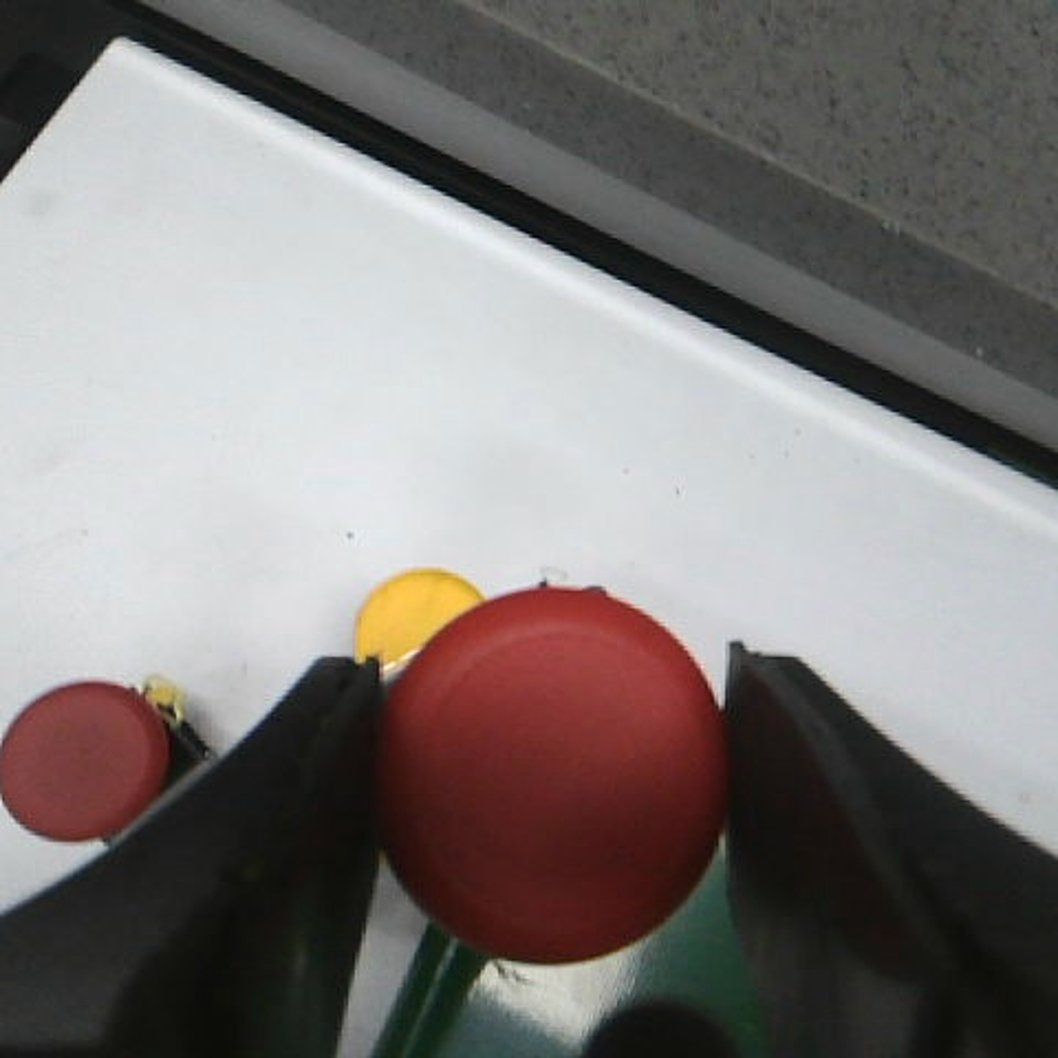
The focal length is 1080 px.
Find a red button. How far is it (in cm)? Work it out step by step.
Location: (84, 754)
Edges: (83, 682), (83, 838)
Apparent size = 838 - 682 = 156 px
Physical size: about 3.6 cm
Distance from the camera = focal length * physical size / apparent size = 1080 * 3.6 / 156 = 24.9 cm
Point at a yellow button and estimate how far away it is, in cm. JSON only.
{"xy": [402, 616], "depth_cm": 28.4}
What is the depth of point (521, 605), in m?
0.119
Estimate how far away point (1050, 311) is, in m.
0.323
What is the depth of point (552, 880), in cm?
10.9
